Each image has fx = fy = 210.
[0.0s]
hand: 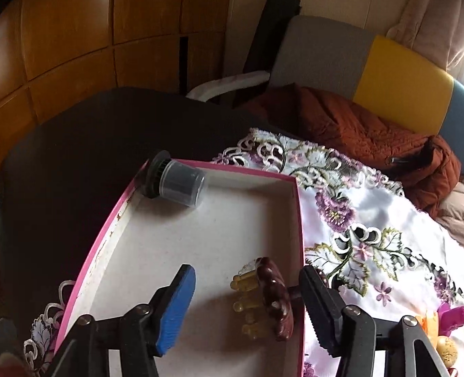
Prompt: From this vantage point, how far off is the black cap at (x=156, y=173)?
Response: 21.1 centimetres

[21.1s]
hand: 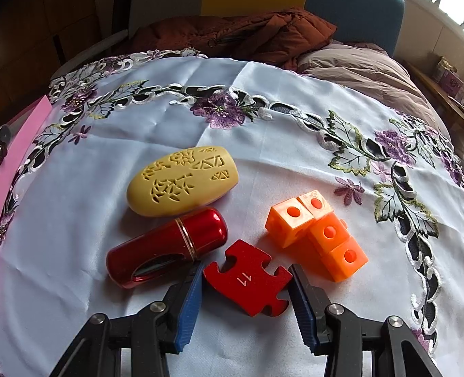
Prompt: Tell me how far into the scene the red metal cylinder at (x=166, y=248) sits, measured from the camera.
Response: 10.0 centimetres

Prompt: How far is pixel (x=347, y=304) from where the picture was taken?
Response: 10.4 centimetres

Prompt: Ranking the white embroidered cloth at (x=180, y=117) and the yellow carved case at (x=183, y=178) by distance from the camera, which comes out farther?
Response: the white embroidered cloth

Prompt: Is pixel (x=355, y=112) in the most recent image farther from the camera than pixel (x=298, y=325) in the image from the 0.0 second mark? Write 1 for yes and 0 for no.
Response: 1

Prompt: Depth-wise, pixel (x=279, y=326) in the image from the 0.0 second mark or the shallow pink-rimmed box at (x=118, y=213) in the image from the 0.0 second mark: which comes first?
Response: pixel (x=279, y=326) in the image from the 0.0 second mark

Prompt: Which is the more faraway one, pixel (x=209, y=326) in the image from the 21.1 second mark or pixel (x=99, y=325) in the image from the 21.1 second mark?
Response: pixel (x=209, y=326) in the image from the 21.1 second mark

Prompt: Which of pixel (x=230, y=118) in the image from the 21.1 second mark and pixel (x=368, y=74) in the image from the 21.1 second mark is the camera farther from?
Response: pixel (x=368, y=74) in the image from the 21.1 second mark

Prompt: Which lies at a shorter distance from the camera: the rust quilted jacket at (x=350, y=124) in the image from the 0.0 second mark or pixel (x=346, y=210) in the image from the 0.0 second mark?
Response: pixel (x=346, y=210) in the image from the 0.0 second mark

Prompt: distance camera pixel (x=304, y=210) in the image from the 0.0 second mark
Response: 24.2 centimetres

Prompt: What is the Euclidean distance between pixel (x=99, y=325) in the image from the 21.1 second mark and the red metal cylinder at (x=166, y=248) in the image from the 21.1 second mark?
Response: 5.3 centimetres

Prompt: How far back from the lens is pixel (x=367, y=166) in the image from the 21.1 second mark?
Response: 17.1 centimetres

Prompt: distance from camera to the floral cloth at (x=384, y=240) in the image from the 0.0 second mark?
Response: 21.7 centimetres

